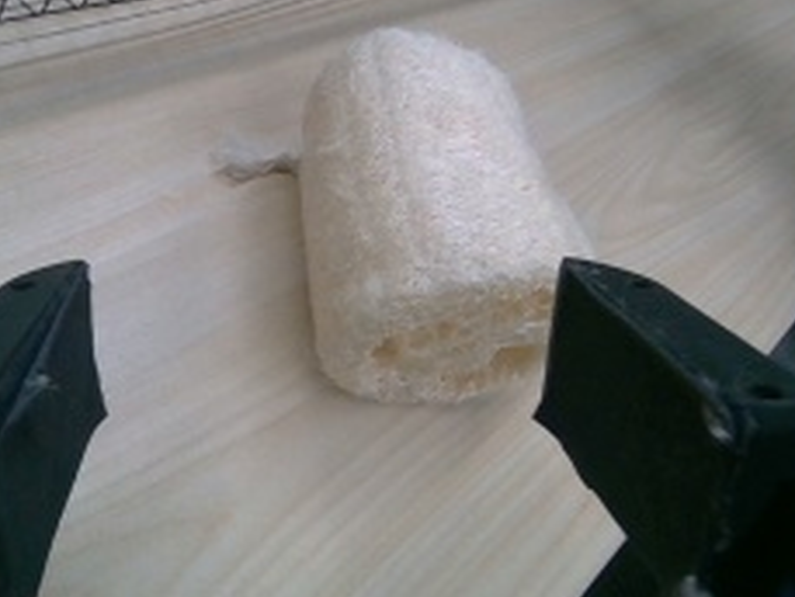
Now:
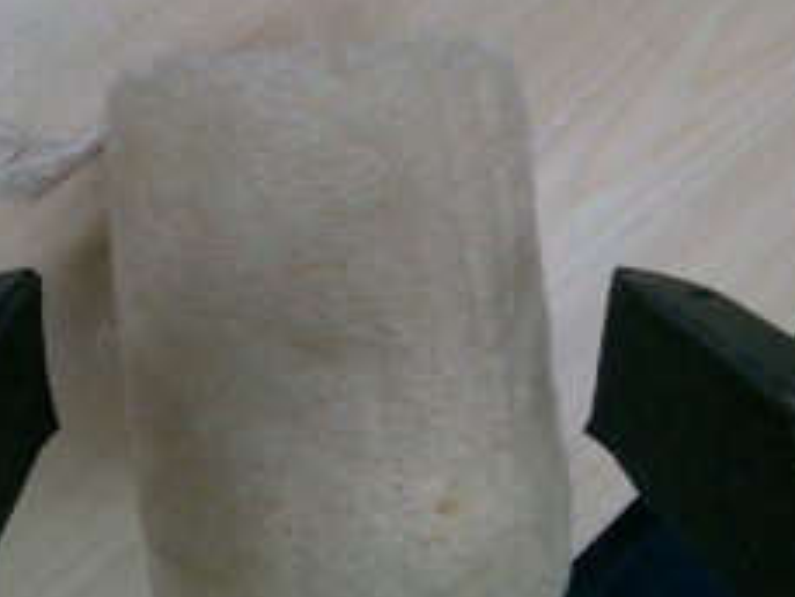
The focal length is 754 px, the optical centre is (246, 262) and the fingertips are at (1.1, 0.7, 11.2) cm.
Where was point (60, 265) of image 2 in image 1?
[246, 220]
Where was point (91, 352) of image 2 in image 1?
[269, 266]
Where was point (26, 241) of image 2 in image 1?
[226, 202]
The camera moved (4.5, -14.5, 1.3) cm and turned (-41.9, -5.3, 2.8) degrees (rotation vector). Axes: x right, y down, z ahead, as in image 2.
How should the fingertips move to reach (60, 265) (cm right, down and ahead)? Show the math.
Same point in image 1: (246, 220)
Lens distortion: small
Without the rotation = (246, 220) rotated by (41.9, 5.3, -2.8) degrees = (313, -499)
Shift in y = -499 - 265 = -764 px
Pixels from centre = -499 - 262 = -761 px
Depth = (focal length * move down - pixels from centre * move ahead) / shift = (754 * (-14.5) - (-761) * 1.3) / (-764) = (-10933 - (-989.3)) / (-764) = -9943.7 / (-764) = 13.0 cm
Right of the camera = (x - centre x) * depth / focal length = (60 - 246) * 13.0 / 754 = -3.2 cm
Down from the camera = (y - centre y) * depth / focal length = (265 - 262) * 13.0 / 754 = 0.1 cm
Offset = (right, down, depth) - fingertips = (-3.2, 0.1, 13.0) - (1.1, 0.7, 11.2) = (-4.3, -0.6, 1.8) cm
Would the fingertips close on that exact spot? no
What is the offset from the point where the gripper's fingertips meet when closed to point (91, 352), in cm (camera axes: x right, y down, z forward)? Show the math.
Same point in image 1: (269, 266)
Lens distortion: small
Without the rotation = (269, 266) rotated by (41.9, 5.3, -2.8) degrees = (346, -415)
Shift in y = -415 - 352 = -767 px
Pixels from centre = -415 - 262 = -677 px
Depth = (focal length * move down - pixels from centre * move ahead) / shift = (754 * (-14.5) - (-677) * 1.3) / (-767) = (-10933 - (-880.1)) / (-767) = -10052.9 / (-767) = 13.1 cm
Right of the camera = (x - centre x) * depth / focal length = (91 - 246) * 13.1 / 754 = -2.7 cm
Down from the camera = (y - centre y) * depth / focal length = (352 - 262) * 13.1 / 754 = 1.6 cm
Offset = (right, down, depth) - fingertips = (-2.7, 1.6, 13.1) - (1.1, 0.7, 11.2) = (-3.8, 0.9, 1.9) cm
Would the fingertips close on that exact spot? maybe
